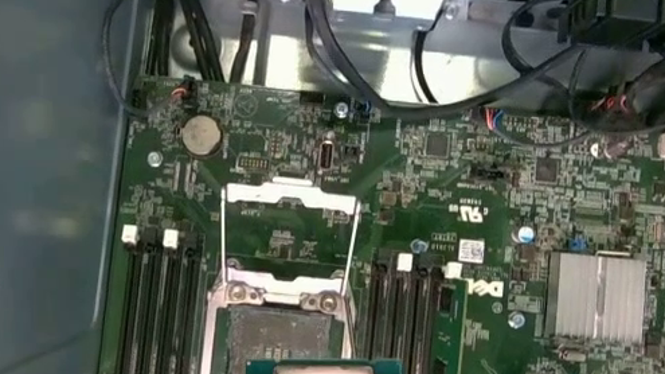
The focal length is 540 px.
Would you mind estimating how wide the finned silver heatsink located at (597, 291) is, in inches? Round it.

2 in.

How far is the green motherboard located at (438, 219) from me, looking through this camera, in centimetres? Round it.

28 cm.

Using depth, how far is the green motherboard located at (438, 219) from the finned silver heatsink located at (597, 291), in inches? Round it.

3 in.

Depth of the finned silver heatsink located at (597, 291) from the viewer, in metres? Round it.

0.26 m.

